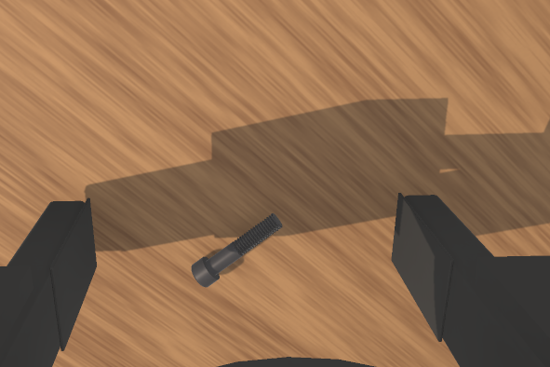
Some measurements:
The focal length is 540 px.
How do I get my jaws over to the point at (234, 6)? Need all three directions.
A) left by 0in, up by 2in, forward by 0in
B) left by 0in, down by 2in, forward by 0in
A
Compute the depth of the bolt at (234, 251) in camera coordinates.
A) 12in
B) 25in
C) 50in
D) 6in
D
